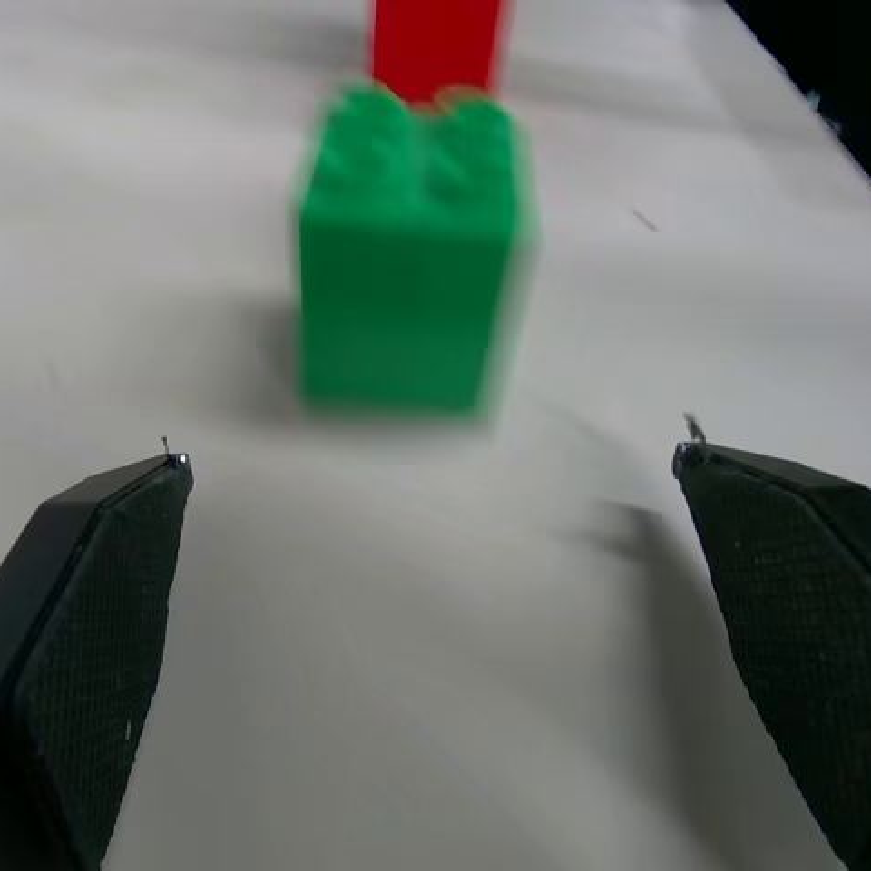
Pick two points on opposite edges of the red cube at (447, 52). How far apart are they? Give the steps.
True size ≈ 2.9 cm
Edges: (369, 52), (499, 52)
Apparent size = 499 − 369 = 130 px
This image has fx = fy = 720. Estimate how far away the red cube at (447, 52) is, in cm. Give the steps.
Distance = focal length × true size ÷ apparent size = 720 × 2.9 ÷ 130 = 16.1 cm
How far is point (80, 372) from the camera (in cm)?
11.3
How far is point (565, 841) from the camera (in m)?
0.074
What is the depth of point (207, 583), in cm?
9.0
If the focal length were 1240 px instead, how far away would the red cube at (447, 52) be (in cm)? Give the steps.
Distance = focal length × true size ÷ apparent size = 1240 × 2.9 ÷ 130 = 27.7 cm
